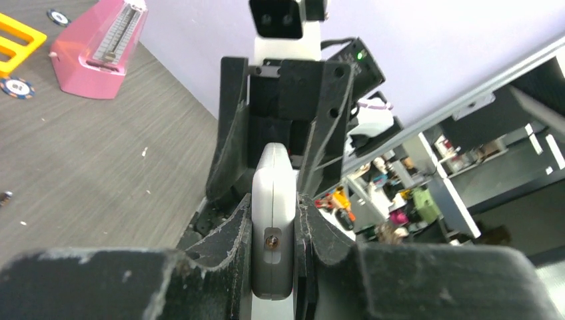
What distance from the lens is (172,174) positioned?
59.4 cm

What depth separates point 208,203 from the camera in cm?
61.9

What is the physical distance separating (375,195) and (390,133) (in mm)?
1003

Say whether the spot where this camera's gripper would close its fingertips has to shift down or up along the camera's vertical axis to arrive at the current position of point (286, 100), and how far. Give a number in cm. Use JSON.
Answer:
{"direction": "up", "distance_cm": 6.9}

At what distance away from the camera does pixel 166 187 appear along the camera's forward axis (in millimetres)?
567

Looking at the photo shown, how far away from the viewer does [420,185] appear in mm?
968

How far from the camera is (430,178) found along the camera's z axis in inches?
37.69

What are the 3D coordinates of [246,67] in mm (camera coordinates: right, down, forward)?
(-30, -77, 237)

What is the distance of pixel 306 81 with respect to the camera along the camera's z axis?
0.236 m

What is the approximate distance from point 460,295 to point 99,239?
1.627 feet

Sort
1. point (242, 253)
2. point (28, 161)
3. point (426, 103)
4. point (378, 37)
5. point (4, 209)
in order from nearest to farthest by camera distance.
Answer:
point (242, 253), point (4, 209), point (28, 161), point (378, 37), point (426, 103)

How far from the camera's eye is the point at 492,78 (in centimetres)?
71.2

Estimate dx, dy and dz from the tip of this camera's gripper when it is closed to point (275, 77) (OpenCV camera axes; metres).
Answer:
(-0.003, -0.090, 0.100)

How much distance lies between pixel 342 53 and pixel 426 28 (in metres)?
0.517

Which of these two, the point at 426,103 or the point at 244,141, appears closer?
the point at 244,141

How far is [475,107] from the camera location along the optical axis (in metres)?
0.877

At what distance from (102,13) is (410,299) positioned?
1.924ft

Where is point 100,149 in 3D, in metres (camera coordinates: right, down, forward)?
(-0.317, -0.019, 0.498)

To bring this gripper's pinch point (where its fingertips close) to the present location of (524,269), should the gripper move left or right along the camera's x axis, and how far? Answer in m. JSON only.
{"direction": "right", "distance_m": 0.031}

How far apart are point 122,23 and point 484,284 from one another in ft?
1.880

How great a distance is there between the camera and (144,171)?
54.4 centimetres

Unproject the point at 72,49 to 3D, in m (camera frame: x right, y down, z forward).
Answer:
(-0.358, -0.191, 0.486)

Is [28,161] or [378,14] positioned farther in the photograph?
[378,14]

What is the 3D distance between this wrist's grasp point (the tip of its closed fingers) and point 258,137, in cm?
11.8

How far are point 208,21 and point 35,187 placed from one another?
21.07 inches

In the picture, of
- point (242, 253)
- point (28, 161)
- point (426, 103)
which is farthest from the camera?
point (426, 103)

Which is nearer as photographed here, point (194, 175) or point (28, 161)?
point (28, 161)
